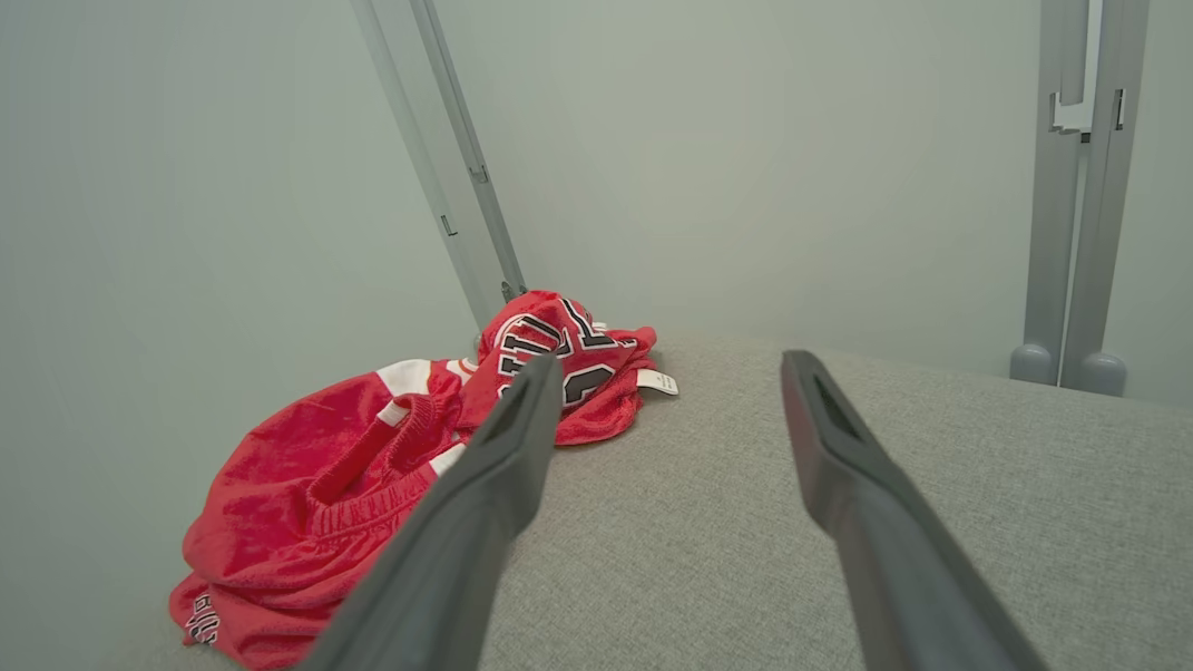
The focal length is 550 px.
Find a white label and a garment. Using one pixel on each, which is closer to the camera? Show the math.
White label: at (658, 381), depth ≈ 41.9 cm
Garment: at (326, 476), depth ≈ 35.6 cm
Depths: 35.6 < 41.9
Answer: garment
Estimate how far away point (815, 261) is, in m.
0.739
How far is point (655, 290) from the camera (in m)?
0.971
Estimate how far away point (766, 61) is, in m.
0.666
